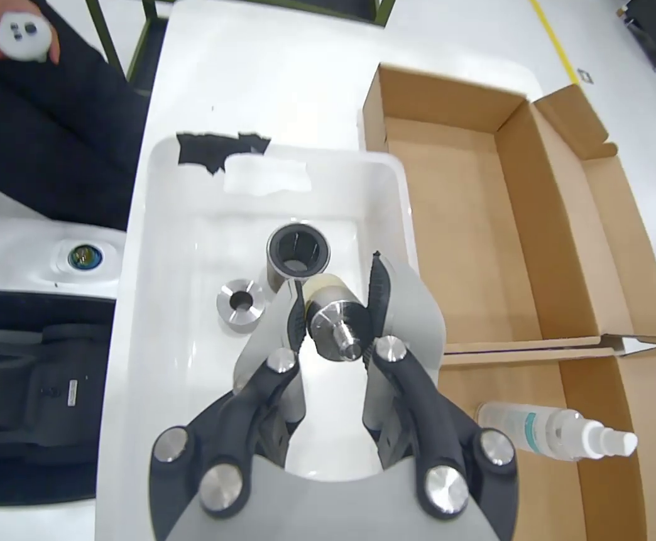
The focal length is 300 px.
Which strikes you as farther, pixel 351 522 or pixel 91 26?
pixel 91 26

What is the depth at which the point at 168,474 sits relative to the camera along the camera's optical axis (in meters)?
0.06

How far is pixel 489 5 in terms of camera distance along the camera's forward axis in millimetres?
1630

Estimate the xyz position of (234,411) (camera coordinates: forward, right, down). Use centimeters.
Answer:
(7.3, -2.3, 3.4)

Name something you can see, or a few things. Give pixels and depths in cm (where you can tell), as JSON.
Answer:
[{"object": "small silver ring", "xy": [240, 303]}, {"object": "tray", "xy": [143, 264], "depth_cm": 20.6}, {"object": "black ring", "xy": [297, 253]}]

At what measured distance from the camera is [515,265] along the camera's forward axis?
35.7 cm

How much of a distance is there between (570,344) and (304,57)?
471 mm

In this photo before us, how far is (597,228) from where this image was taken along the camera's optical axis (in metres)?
0.40

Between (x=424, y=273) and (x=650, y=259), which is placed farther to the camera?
(x=650, y=259)

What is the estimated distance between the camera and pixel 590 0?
2.06m

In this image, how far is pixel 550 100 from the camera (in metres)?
0.36

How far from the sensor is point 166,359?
25.6 centimetres

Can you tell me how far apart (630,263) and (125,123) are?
2.816 feet

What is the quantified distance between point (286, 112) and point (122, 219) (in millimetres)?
400

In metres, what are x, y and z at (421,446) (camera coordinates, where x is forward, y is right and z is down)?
(0.063, 0.020, 0.039)

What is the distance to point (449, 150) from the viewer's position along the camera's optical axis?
39.6cm

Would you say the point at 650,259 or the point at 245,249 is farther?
the point at 650,259

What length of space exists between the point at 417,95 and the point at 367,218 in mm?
181
